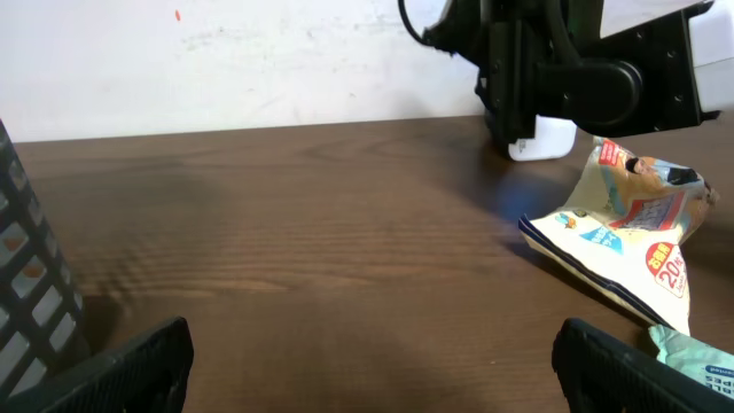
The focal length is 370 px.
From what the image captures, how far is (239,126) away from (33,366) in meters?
0.437

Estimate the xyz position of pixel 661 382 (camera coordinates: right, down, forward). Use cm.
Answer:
(5.0, 3.0, 6.4)

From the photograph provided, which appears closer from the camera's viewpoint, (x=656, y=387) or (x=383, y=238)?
(x=656, y=387)

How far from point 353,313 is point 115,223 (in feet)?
0.935

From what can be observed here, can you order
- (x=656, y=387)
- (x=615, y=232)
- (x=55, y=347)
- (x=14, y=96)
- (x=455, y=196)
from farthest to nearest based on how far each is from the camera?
(x=14, y=96), (x=455, y=196), (x=615, y=232), (x=55, y=347), (x=656, y=387)

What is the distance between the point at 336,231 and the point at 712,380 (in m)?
0.289

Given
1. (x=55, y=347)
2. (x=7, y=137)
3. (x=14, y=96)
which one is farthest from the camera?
(x=14, y=96)

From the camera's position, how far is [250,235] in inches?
14.60

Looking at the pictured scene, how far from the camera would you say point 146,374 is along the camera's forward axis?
76mm

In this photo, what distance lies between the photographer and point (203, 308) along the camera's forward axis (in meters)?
0.299

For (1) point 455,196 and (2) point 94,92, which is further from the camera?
(2) point 94,92

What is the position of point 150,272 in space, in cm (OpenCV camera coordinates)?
(-19.6, 5.8, 33.2)

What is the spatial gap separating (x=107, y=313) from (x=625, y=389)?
0.347 meters

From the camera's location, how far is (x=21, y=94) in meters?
0.523

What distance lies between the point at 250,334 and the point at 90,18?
1.580 feet

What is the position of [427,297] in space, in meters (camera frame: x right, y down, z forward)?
(0.047, 0.073, 0.303)

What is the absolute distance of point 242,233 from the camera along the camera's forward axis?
374mm

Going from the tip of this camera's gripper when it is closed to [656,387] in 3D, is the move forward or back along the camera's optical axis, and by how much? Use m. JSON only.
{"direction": "back", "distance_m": 0.031}

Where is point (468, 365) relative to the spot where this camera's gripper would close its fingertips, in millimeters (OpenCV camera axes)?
(69, 74, 159)

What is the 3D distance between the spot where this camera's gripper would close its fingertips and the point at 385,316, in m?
0.201

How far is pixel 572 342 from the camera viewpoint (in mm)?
88

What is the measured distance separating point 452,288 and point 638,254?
0.477ft

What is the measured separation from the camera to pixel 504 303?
29.6 centimetres

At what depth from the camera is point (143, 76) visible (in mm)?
525

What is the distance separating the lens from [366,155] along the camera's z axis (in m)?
0.504

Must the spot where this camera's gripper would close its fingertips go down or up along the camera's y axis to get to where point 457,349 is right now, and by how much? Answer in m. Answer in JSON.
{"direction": "down", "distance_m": 0.067}

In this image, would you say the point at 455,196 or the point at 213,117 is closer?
the point at 455,196
